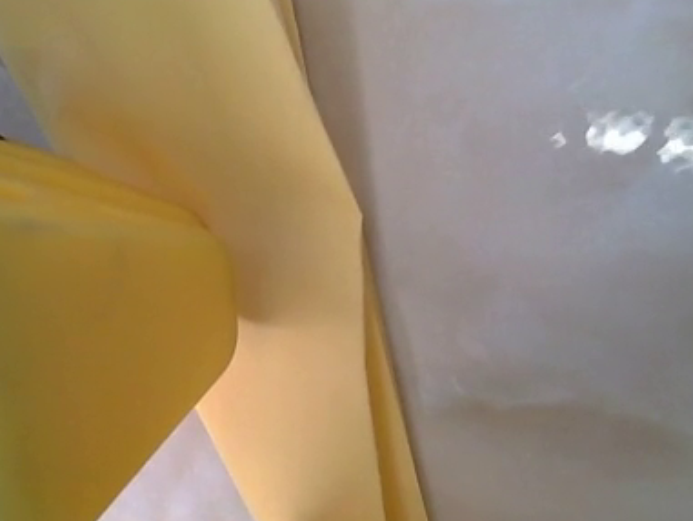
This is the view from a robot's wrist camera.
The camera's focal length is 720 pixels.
I want to know how far pixel (x=484, y=396) is from the camera.

Roughly 7.2 cm.

Estimate the distance between the camera and pixel (x=362, y=439).

Roughly 8.1 cm.

Tell me the distance from the camera to pixel (x=562, y=445).

Roughly 6.8 cm.

how far away is pixel (x=28, y=399) from the camera in this shot

Roughly 5.2 cm.

Which is the more distant of pixel (x=131, y=155) and pixel (x=390, y=33)?

Pixel (x=131, y=155).

